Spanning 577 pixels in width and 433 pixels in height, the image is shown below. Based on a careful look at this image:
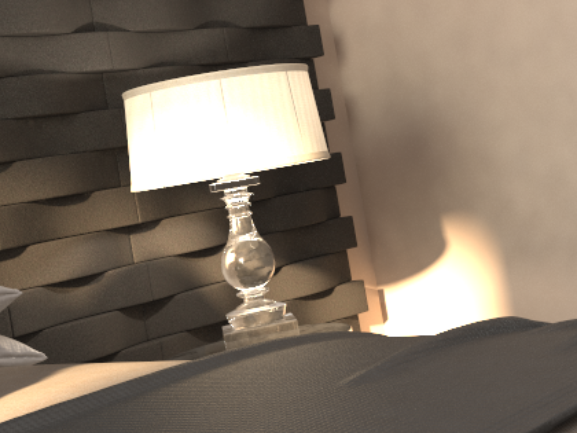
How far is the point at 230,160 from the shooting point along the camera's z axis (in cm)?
268

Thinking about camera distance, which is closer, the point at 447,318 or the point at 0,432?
the point at 0,432

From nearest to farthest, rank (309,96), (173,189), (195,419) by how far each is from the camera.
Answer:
(195,419), (309,96), (173,189)

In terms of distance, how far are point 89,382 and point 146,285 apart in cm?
143

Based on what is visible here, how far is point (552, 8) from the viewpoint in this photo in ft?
10.9

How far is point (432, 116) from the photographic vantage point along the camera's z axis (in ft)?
12.1

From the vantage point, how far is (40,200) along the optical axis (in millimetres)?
3004

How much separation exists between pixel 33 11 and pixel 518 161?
1396mm

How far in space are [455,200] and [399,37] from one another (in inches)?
21.0

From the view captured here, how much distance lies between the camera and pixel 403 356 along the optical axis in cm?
133

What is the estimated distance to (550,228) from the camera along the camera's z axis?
3.43 meters

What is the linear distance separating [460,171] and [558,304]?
19.7 inches

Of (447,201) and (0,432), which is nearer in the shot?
(0,432)

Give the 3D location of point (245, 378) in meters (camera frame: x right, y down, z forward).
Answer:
(-0.05, 0.18, 1.41)

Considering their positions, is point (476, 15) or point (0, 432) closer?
point (0, 432)

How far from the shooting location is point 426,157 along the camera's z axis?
12.2 feet

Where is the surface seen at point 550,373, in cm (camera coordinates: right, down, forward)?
(26, 15, 118)

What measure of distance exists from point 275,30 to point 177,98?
1.00 m

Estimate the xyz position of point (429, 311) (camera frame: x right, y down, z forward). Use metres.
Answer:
(0.44, 0.30, 3.80)

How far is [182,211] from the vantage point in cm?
333

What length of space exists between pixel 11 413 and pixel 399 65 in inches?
92.1

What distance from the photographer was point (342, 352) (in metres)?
1.49

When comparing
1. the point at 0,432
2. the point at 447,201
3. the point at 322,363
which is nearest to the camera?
the point at 0,432
